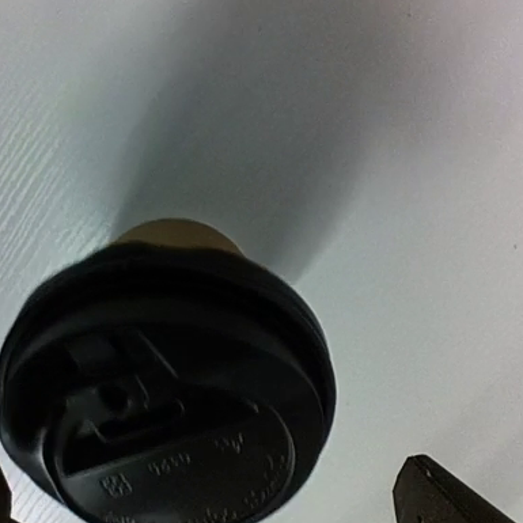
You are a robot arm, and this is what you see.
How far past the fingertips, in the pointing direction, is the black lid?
0.014m
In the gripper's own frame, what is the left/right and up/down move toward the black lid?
0.007m left / 0.020m up
